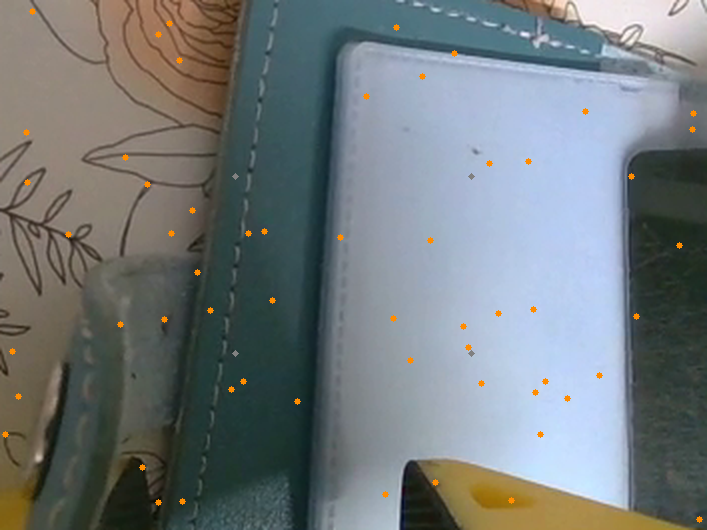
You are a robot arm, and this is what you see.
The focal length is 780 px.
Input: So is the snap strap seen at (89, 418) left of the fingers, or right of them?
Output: Left
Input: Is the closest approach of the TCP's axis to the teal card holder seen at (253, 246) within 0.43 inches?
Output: Nope
